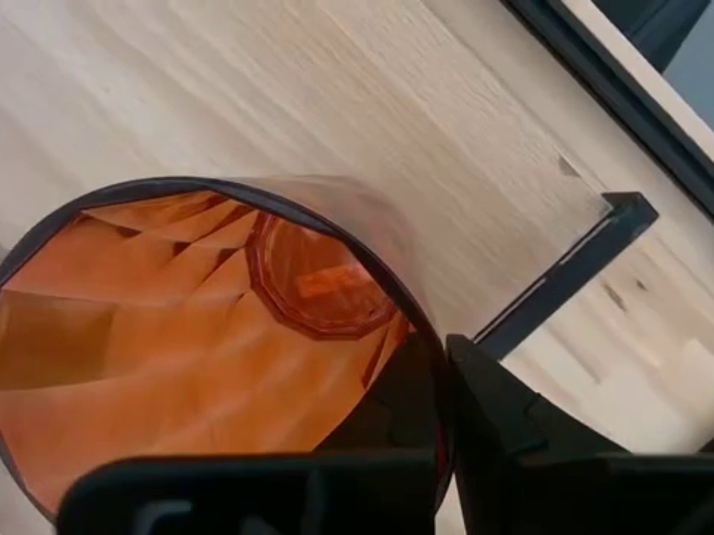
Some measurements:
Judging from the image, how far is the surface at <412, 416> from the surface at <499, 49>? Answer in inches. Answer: 12.8 in.
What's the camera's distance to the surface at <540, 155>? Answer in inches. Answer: 7.5 in.
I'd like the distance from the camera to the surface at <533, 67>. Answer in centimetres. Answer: 32.4 cm.
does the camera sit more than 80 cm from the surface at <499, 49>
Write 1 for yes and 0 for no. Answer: 0
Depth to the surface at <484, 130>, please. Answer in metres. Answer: 0.193 m.
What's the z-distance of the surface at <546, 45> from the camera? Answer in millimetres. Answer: 322 mm.
